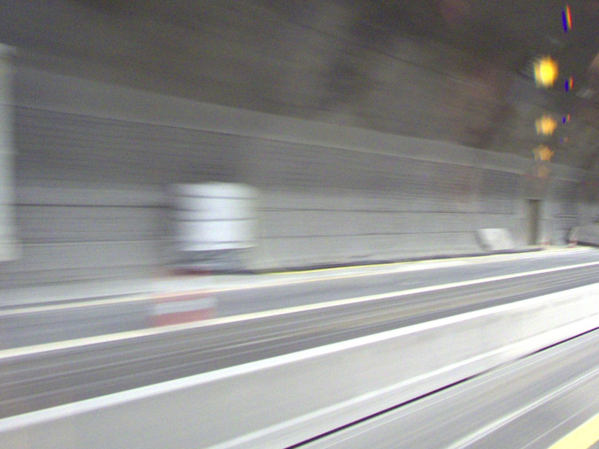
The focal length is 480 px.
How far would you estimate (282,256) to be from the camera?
1192cm

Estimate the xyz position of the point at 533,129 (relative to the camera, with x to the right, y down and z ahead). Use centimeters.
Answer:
(911, -355, 1816)

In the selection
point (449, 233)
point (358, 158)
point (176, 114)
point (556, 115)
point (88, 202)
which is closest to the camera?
point (88, 202)

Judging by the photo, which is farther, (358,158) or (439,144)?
(439,144)

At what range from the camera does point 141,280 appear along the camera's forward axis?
9.32 m

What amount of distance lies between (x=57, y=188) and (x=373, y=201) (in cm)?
861

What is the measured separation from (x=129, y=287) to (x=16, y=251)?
2.02m

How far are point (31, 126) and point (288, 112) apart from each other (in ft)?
17.9

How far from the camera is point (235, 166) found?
11.3 m

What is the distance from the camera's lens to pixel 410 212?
50.6 ft

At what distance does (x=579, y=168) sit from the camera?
892 inches

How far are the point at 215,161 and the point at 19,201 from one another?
3976 mm

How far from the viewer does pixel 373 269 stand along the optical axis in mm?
11942

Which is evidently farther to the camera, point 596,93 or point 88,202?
point 596,93

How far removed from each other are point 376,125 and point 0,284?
9.64m

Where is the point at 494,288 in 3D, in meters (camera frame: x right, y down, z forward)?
(3.89, 1.23, 9.40)

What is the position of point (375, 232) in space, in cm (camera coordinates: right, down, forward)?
(231, 24, 1429)

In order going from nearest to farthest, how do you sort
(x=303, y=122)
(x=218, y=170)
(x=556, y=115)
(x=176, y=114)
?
1. (x=176, y=114)
2. (x=218, y=170)
3. (x=303, y=122)
4. (x=556, y=115)

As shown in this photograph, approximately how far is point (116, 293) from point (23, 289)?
1534 millimetres

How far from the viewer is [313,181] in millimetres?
12854

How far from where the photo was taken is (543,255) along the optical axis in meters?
16.7

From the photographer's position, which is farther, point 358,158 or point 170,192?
point 358,158

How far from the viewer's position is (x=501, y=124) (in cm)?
1690
